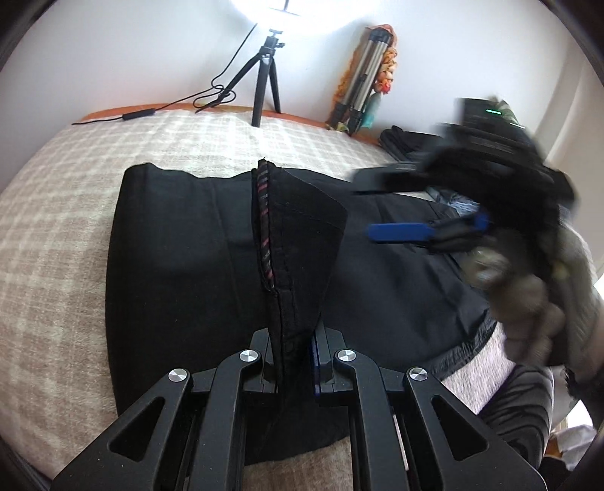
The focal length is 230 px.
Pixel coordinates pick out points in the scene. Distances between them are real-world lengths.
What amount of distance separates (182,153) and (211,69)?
0.897 ft

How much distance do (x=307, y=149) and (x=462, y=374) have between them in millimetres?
389

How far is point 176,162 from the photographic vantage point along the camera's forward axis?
9.86 inches

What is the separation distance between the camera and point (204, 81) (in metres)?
0.38

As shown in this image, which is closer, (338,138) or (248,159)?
(248,159)

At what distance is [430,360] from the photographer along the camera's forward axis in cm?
16.1

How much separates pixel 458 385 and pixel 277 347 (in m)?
0.21

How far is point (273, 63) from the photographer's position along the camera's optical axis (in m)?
0.35

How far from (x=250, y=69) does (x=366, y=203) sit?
0.39 m

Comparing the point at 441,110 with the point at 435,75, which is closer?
the point at 435,75

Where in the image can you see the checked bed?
[76,158]

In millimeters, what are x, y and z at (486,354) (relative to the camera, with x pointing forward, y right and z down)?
(200, 233, 129)

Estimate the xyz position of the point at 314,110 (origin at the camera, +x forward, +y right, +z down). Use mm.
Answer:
(501, 38, -342)

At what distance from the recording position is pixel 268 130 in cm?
37.9

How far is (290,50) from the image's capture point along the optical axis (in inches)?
14.36

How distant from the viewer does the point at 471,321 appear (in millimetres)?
200

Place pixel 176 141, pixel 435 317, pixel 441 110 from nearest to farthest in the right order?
pixel 435 317 < pixel 176 141 < pixel 441 110

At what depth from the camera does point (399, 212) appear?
298 millimetres
